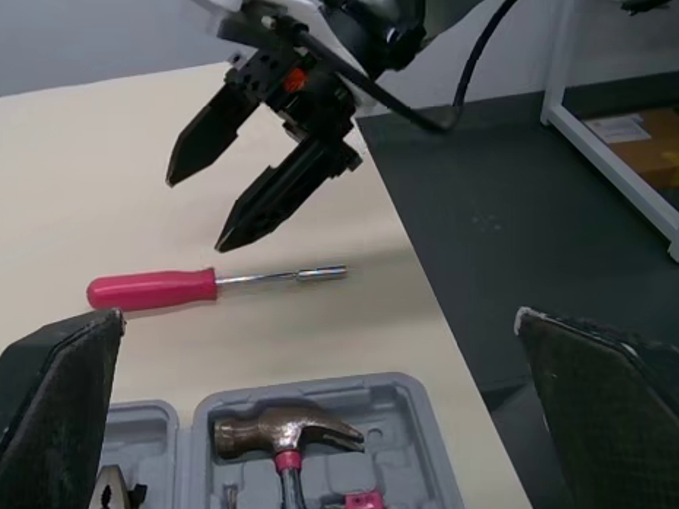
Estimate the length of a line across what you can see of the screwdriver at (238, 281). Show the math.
Physical size ≈ 17.0 cm
Opposite edges: (88, 296), (347, 271)
Size in pixels = √((347 − 88)² + (296 − 271)²) = 260 px
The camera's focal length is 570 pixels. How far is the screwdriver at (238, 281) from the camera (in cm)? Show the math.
Depth = focal length × physical size ÷ size in pixels = 570 × 17.0 ÷ 260 = 37.3 cm
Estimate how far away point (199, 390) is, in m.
0.327
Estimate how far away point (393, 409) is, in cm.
29.6
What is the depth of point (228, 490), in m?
0.266
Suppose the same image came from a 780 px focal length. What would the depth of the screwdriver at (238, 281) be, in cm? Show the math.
Depth = focal length × physical size ÷ size in pixels = 780 × 17.0 ÷ 260 = 51.0 cm
